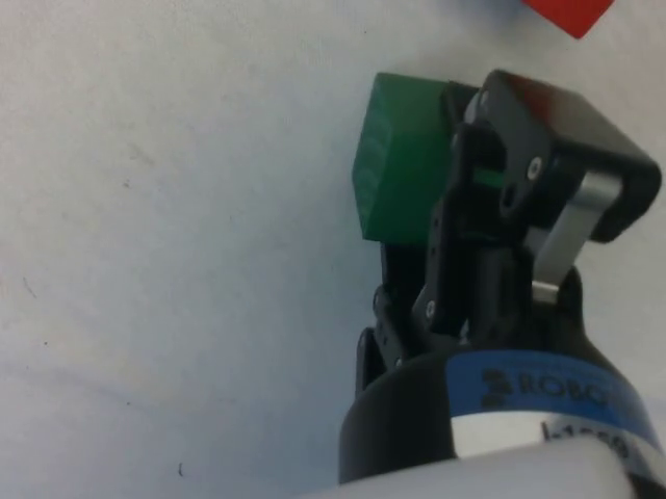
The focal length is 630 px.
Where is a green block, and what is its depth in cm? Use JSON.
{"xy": [403, 153], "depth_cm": 22.7}
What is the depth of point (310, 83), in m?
0.26
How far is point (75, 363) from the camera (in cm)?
34.9
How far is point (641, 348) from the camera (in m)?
0.38
